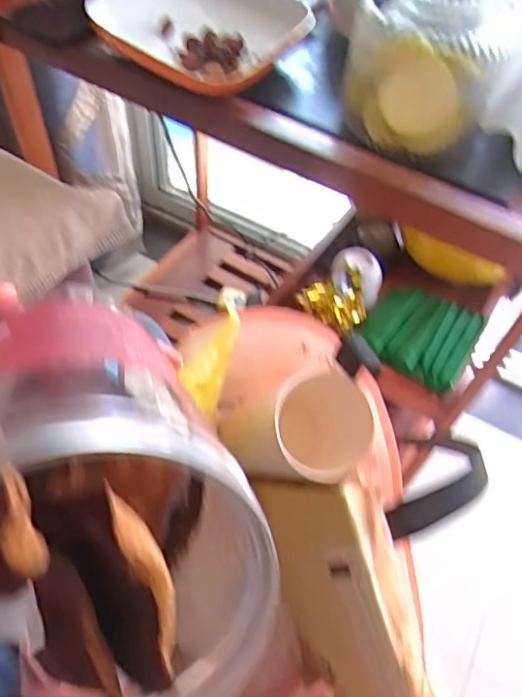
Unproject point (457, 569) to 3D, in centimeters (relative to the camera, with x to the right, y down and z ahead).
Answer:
(29.5, 33.1, 82.7)

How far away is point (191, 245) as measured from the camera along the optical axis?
3.928 ft

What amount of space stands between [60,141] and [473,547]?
917mm

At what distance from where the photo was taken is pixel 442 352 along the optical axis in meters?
0.623

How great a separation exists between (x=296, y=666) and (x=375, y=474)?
189 millimetres

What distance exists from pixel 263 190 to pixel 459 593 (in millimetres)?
847

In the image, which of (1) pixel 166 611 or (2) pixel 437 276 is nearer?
(1) pixel 166 611

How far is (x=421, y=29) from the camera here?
1.309 ft

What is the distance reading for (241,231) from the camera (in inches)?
45.90

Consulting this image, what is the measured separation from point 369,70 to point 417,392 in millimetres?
344

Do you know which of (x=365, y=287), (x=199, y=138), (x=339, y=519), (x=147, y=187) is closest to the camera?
(x=339, y=519)

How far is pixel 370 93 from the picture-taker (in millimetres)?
467

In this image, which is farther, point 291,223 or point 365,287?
point 291,223

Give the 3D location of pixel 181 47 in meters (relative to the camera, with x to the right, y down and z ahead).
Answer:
(-0.078, -0.295, 0.521)

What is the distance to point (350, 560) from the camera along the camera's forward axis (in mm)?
333

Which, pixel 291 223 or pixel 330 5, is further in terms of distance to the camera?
pixel 291 223

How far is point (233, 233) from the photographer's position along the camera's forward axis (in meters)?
1.168

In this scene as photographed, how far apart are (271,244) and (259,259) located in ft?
0.152

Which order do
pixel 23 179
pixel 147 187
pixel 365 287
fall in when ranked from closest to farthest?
pixel 23 179, pixel 365 287, pixel 147 187

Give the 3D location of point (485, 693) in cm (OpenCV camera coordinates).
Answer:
(31.8, 48.8, 78.7)

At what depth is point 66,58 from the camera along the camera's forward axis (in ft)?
1.746

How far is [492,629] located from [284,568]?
0.556 metres

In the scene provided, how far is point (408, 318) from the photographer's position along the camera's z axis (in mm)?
655
